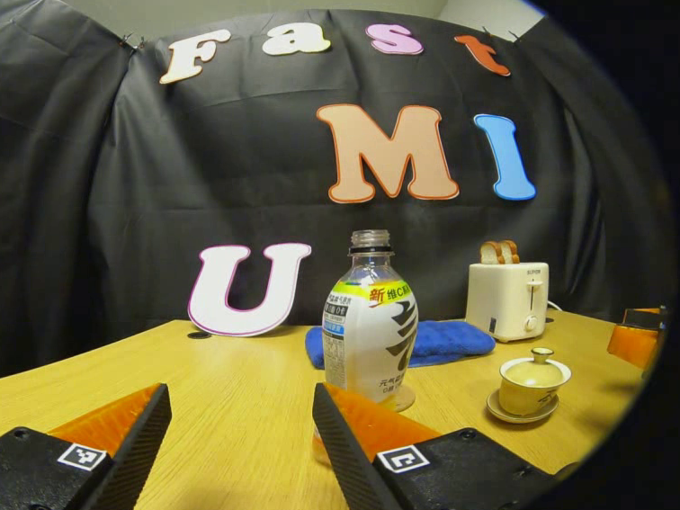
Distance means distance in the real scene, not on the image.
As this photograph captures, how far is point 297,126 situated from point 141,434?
730mm

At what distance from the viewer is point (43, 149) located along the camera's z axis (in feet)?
1.225

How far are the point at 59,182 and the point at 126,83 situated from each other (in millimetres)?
460

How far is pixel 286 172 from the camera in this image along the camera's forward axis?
2.149ft

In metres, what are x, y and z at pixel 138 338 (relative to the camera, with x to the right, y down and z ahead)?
(-0.394, 0.197, 0.450)

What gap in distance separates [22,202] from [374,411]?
2.553 ft

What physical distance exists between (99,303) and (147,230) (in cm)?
26.3

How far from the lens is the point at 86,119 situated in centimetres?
49.2

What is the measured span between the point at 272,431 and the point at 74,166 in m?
0.820

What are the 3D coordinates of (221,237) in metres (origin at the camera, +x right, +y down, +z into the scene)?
(-0.281, -0.051, 0.646)

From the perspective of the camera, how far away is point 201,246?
2.073ft

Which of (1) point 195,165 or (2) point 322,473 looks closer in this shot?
(2) point 322,473

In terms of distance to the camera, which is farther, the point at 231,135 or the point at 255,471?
the point at 231,135

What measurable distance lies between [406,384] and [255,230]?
504mm

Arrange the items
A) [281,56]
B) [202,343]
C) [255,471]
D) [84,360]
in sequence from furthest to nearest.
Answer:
[281,56] > [202,343] > [84,360] > [255,471]

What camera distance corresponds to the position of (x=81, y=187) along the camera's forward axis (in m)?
0.513

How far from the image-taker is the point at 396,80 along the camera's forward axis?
2.175 ft

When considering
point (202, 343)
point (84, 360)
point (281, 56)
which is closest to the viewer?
point (84, 360)

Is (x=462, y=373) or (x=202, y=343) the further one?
(x=202, y=343)

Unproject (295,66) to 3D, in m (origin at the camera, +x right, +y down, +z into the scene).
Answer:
(-0.072, -0.609, 0.654)

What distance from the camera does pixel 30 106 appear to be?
0.947 ft

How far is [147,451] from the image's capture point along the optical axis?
0.072 meters

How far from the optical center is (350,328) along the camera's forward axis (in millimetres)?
162
